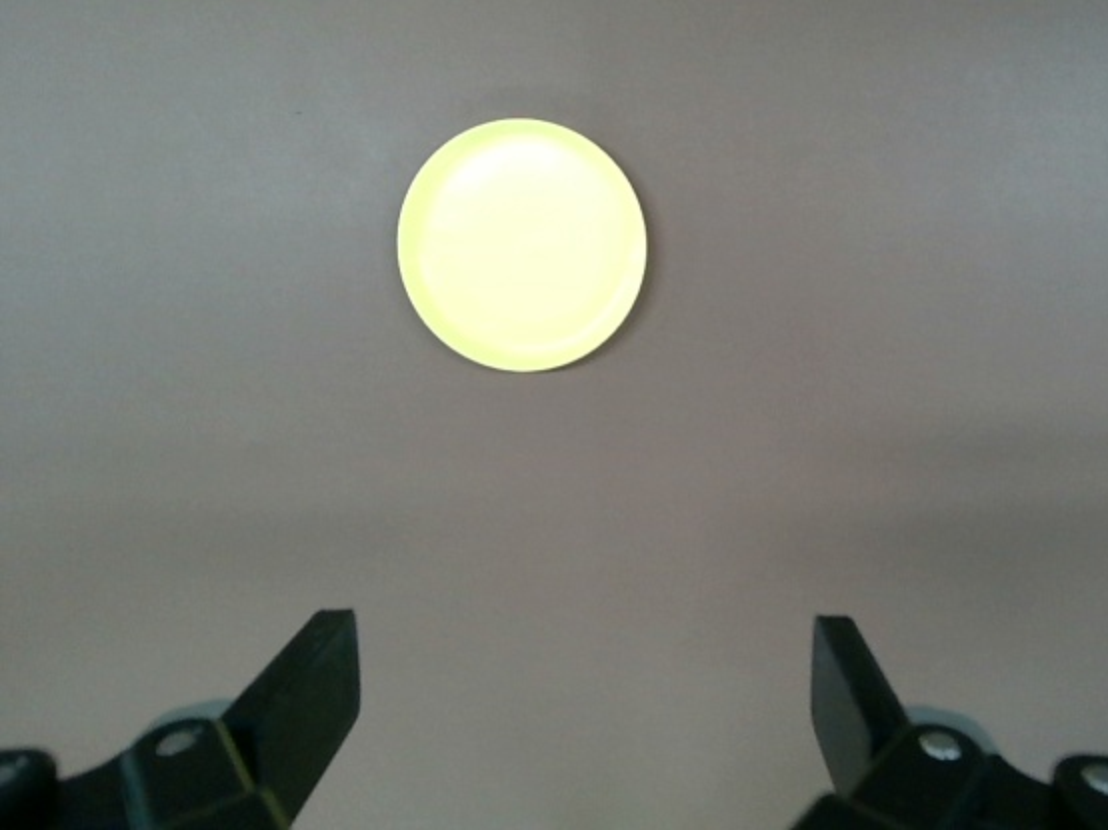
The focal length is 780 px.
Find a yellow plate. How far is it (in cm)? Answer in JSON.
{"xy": [523, 221], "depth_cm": 58.5}
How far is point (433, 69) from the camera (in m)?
0.580
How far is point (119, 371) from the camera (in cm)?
61.6
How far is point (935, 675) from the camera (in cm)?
61.5
